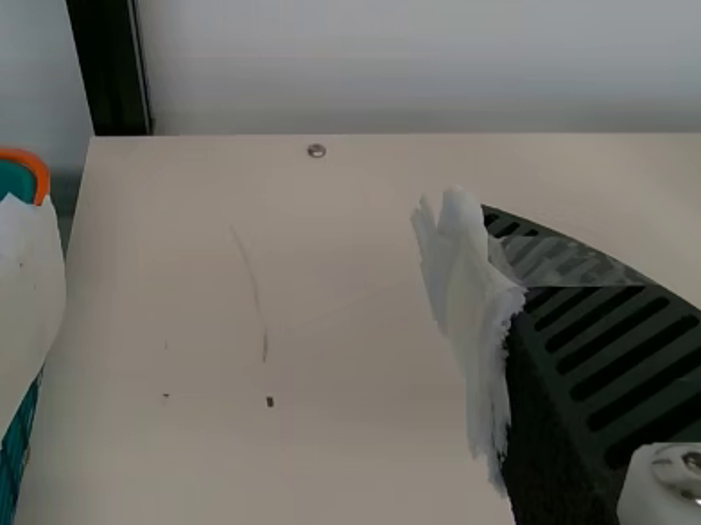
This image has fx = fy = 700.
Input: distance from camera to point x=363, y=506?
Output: 14.6 in, roughly.
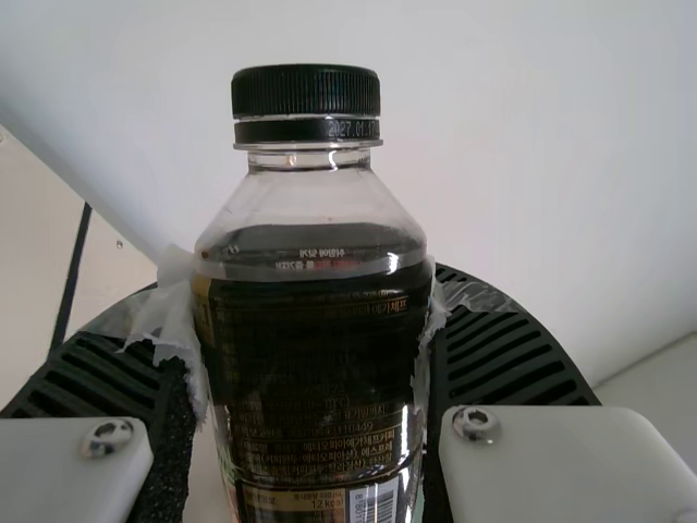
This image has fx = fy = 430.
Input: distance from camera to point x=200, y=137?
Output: 23.8 in, roughly.
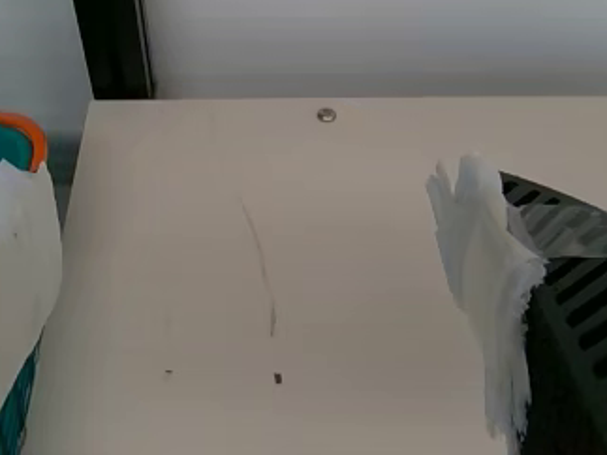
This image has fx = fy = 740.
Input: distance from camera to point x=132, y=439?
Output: 14.9 in, roughly.
